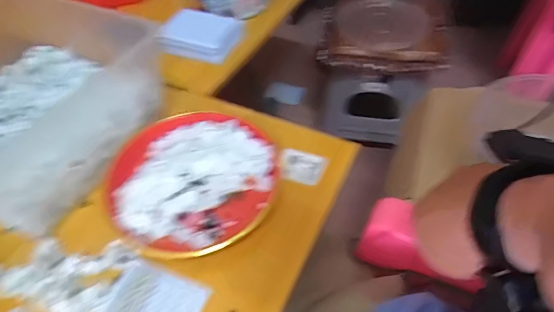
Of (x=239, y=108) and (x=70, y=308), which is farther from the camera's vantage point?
(x=239, y=108)

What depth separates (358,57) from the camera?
0.85 meters

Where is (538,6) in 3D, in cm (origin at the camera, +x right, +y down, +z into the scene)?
(62.8, -35.9, 87.4)

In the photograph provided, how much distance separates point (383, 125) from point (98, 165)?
28.82 inches

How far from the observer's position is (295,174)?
1.548ft

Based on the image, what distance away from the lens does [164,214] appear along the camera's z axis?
431 millimetres

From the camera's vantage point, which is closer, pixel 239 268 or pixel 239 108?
pixel 239 268

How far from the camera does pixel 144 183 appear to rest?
0.45 metres

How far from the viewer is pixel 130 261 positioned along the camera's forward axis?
0.39 metres

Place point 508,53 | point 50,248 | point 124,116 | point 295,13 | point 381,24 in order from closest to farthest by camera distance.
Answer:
point 50,248
point 124,116
point 381,24
point 508,53
point 295,13

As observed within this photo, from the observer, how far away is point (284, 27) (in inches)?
59.27

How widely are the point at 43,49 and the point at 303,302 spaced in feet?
1.68

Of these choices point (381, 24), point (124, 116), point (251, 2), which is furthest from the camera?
point (381, 24)

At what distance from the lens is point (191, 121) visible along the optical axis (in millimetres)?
515

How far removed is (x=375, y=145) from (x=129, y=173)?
742 mm

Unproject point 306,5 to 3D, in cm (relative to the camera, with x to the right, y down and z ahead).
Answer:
(11.1, -57.1, 138.4)

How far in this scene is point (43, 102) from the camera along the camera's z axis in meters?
0.51

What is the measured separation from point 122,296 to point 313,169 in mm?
265

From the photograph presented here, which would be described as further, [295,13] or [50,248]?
[295,13]

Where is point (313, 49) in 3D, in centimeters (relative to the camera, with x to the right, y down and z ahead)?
(14.0, -41.4, 141.0)

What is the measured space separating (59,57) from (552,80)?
70.9 cm

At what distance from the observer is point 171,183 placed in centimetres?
45.2

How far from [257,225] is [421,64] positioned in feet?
1.95
